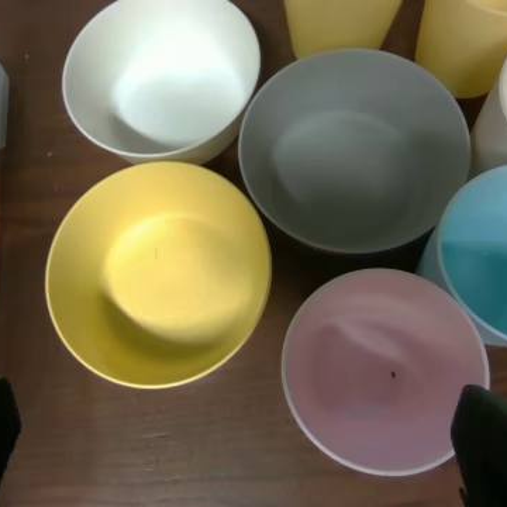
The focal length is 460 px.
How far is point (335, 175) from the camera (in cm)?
28.3
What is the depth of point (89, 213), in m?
0.255
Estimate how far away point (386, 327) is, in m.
0.242
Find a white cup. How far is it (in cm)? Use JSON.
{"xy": [162, 68], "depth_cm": 31.6}
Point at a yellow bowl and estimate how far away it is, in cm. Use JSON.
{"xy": [158, 273], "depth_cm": 27.8}
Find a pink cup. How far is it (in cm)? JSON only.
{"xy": [383, 352], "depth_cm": 24.8}
